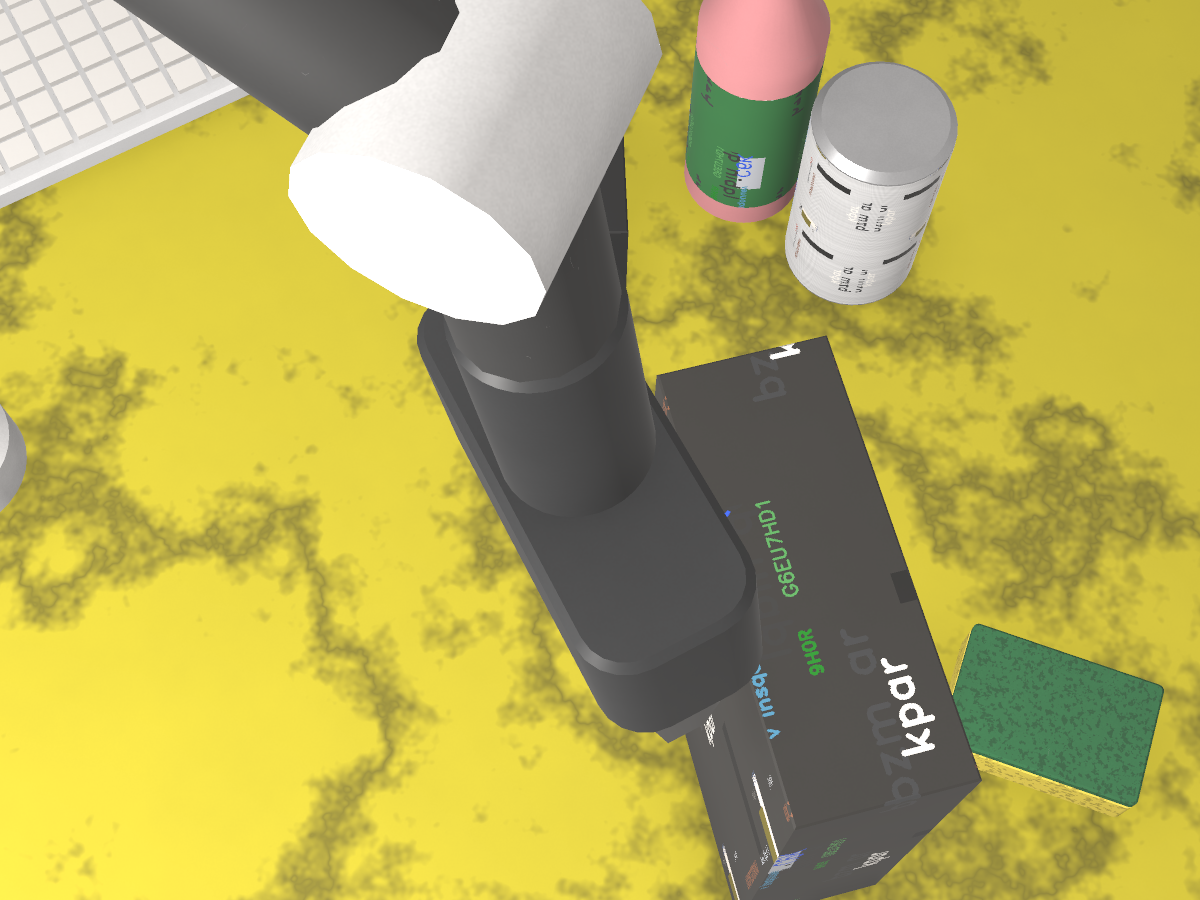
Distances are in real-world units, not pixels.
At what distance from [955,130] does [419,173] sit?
513 millimetres

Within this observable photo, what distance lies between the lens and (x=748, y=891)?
0.683 m

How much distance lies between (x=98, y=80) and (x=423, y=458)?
0.899 feet

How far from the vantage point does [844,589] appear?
0.567 m

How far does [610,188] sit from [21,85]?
1.085ft

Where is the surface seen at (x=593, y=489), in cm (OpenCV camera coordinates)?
(-0.2, 1.0, 43.7)

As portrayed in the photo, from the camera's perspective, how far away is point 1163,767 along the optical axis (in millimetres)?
769

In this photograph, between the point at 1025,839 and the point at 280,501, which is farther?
the point at 280,501

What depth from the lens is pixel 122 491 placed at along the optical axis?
0.818m

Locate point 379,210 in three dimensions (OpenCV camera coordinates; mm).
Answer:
(-41, -44, 312)

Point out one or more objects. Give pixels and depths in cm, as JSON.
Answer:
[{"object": "box", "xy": [835, 640], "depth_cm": 56.0}, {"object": "sponge", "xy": [1055, 719], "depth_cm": 74.6}]

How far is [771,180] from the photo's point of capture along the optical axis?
84.4 centimetres

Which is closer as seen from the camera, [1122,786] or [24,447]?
[1122,786]

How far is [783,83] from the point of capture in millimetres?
767

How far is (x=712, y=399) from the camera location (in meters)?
0.594

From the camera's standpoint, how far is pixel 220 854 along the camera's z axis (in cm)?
75.1

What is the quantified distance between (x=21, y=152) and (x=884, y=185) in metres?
0.443

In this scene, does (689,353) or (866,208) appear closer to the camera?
(866,208)
